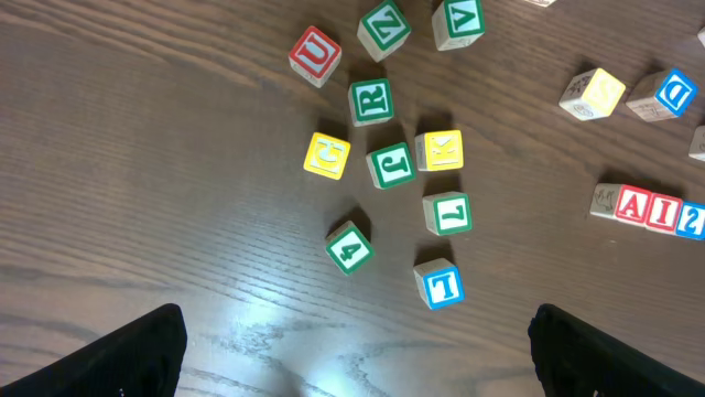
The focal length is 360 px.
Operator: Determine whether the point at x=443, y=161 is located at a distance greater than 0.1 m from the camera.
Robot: Yes.
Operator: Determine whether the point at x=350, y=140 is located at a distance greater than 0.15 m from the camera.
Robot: Yes.
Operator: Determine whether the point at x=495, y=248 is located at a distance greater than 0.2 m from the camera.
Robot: Yes.
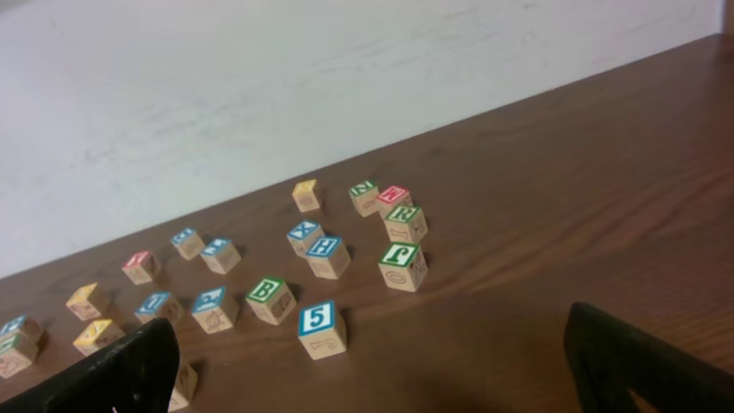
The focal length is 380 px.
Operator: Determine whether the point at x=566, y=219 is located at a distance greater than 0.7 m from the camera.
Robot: No.
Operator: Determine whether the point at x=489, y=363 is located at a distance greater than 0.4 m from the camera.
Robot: No.
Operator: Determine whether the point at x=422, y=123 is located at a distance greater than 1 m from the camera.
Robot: No.
